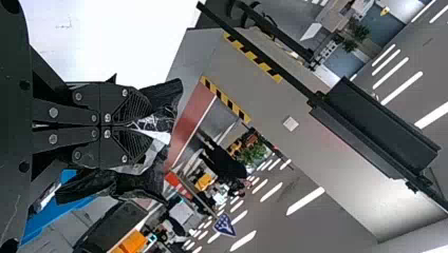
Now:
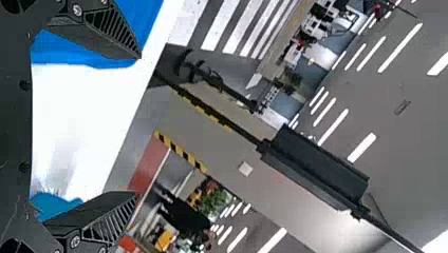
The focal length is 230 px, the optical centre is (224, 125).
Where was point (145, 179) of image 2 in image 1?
[189, 124]
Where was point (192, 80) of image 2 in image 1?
[244, 25]
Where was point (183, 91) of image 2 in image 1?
[234, 32]
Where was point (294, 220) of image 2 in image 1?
[334, 181]
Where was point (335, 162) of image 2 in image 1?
[399, 126]
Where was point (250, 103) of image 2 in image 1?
[306, 54]
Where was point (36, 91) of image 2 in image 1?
out of view
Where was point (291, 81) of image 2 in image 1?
[354, 35]
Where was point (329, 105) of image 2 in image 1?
[397, 66]
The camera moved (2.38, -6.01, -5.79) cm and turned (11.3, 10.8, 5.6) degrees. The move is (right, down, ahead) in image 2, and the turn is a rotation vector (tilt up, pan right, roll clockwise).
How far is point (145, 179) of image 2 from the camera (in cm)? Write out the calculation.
In image 1: (189, 124)
Lens distortion: small
Without the rotation = (189, 124) rotated by (-11.3, -10.8, -5.6) degrees = (144, 177)
Disparity in y = 177 - 179 = -2 px, too small to triangulate
Estimated depth ~ 354.7 cm
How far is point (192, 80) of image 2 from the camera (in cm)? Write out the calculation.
In image 1: (244, 25)
Lens distortion: small
Without the rotation = (244, 25) rotated by (-11.3, -10.8, -5.6) degrees = (193, 76)
Disparity in y = 76 - 80 = -4 px, too small to triangulate
Estimated depth ~ 287.3 cm
